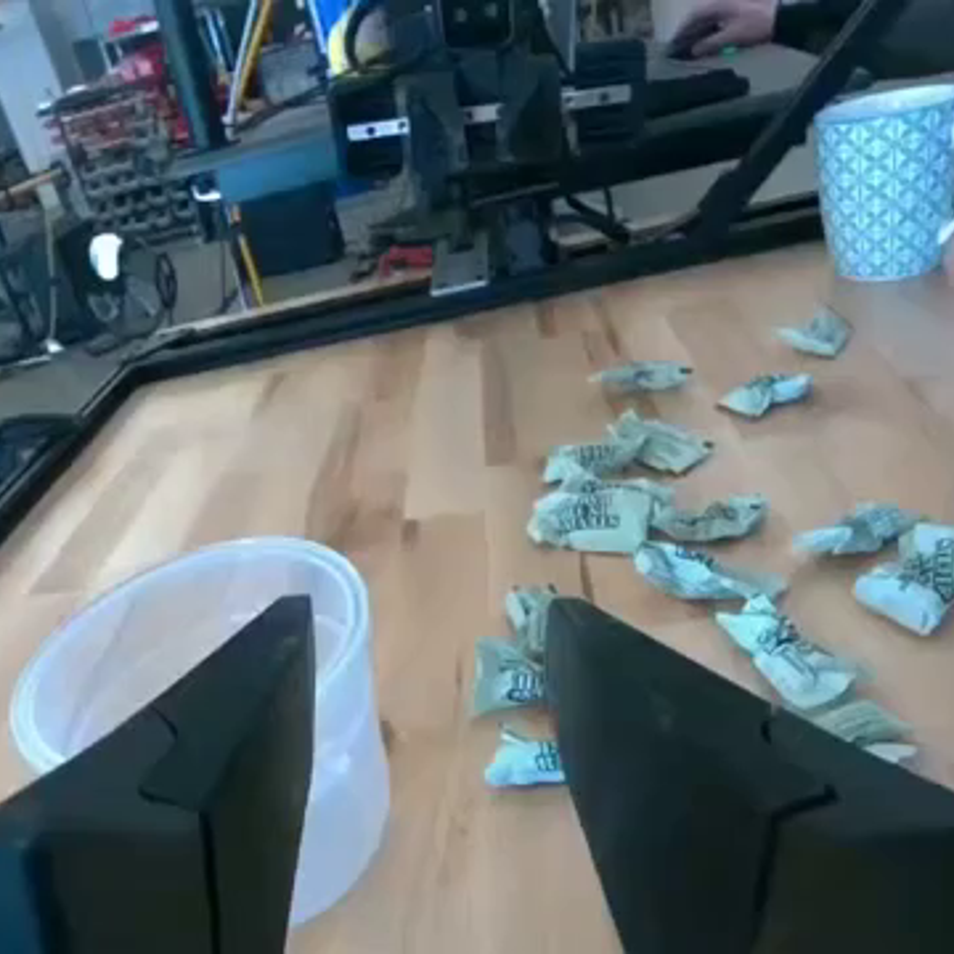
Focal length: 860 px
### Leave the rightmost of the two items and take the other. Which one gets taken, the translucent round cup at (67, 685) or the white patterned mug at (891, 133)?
The translucent round cup.

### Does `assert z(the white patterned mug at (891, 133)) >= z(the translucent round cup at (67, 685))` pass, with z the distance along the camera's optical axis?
Yes.

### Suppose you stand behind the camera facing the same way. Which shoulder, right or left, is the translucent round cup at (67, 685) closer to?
Left.

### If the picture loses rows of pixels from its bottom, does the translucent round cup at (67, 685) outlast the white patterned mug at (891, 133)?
No.

